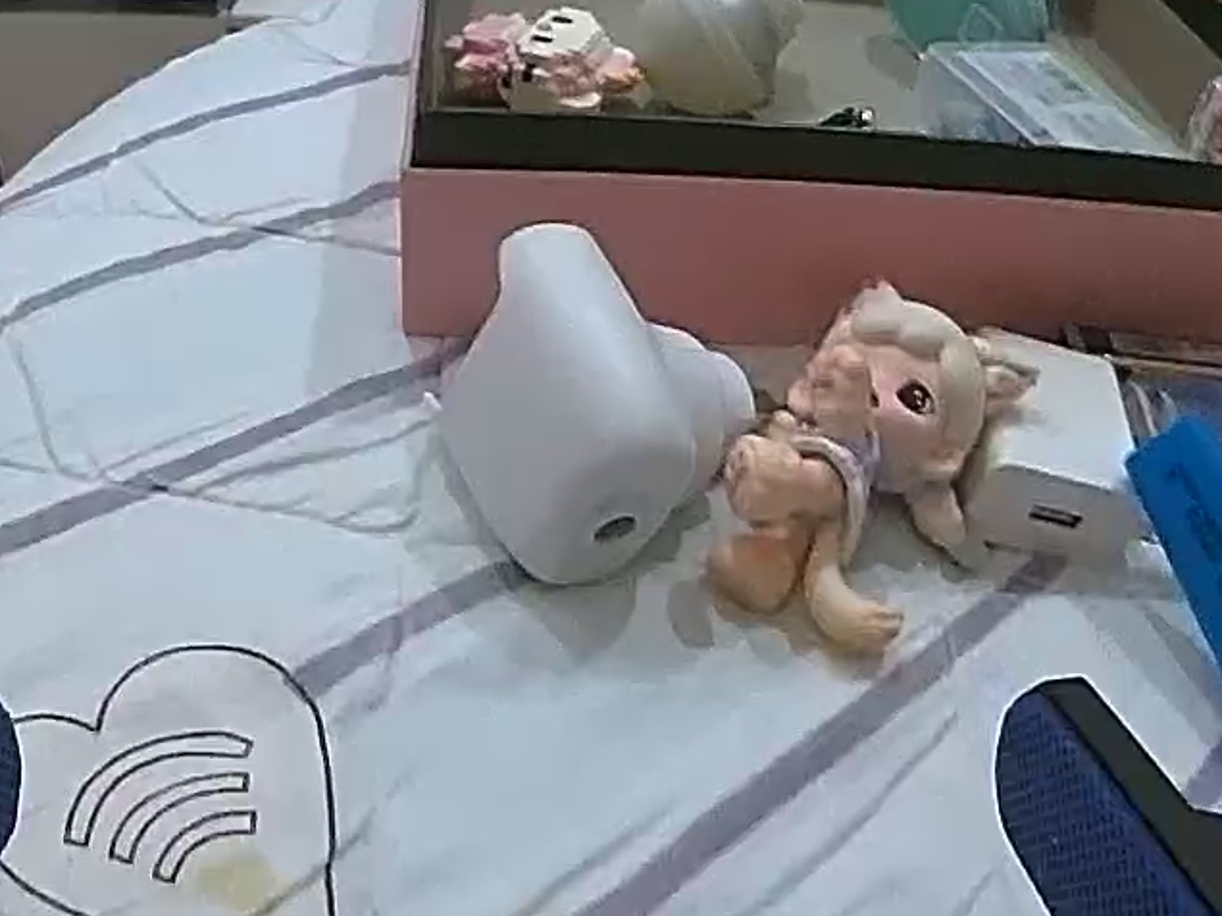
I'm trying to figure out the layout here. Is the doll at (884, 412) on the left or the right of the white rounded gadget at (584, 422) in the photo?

right

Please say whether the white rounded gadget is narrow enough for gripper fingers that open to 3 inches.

yes

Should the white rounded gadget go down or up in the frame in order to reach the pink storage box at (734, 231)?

up

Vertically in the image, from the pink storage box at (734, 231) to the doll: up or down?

down

